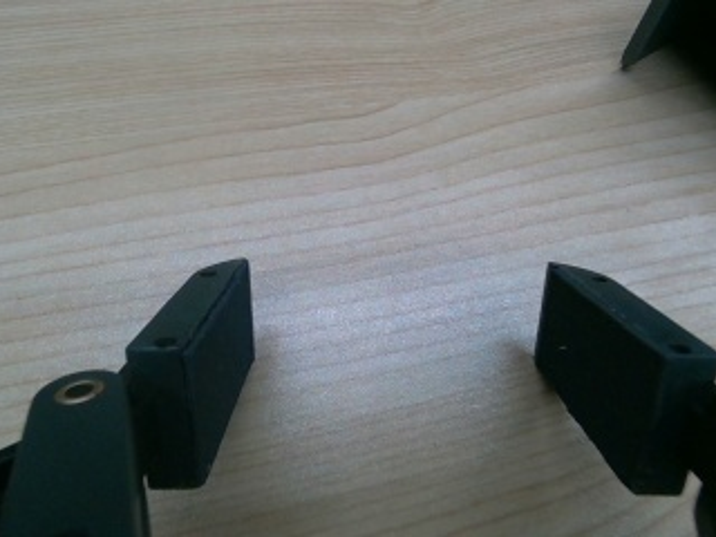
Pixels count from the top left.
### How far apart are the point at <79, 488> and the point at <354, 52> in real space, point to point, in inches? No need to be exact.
around 6 in

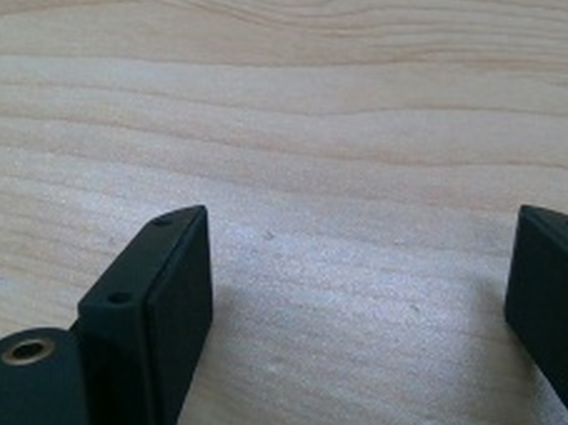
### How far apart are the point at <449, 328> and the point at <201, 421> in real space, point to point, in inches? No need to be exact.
around 2 in

